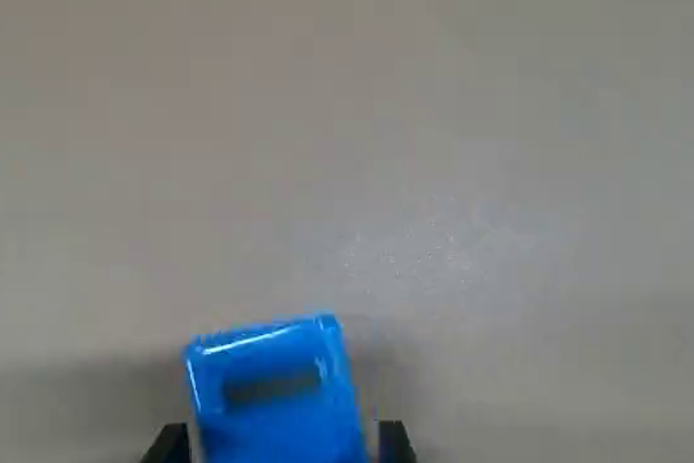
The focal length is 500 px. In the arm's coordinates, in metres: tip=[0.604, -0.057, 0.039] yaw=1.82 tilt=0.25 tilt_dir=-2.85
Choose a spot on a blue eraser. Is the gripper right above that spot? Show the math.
Blue eraser: pixel (280, 430)
Going straight down, the gripper lands at: (287, 437)
Gap right in the image ≈ -0.001 m
Gap up in the image ≈ 0.003 m
Image right, in the arm's axes = (cos(yaw), sin(yaw)) = (cos(1.82), sin(1.82)) = (-0.247, 0.969)
Image up, in the arm's axes = (-sin(yaw), cos(yaw)) = (-0.969, -0.247)
Move = gap right · image right + gap up · image up = -0.001 · (-0.247, 0.969) + 0.003 · (-0.969, -0.247) = (-0.003, -0.002) m
Target = tip + move = (0.604, -0.057) + (-0.003, -0.002) = (0.601, -0.059) m
Length of the move = √((-0.003)² + (-0.002)²) = 0.004 m
Lined up (within 0.02 m)? 0.004 < 0.02, so yes
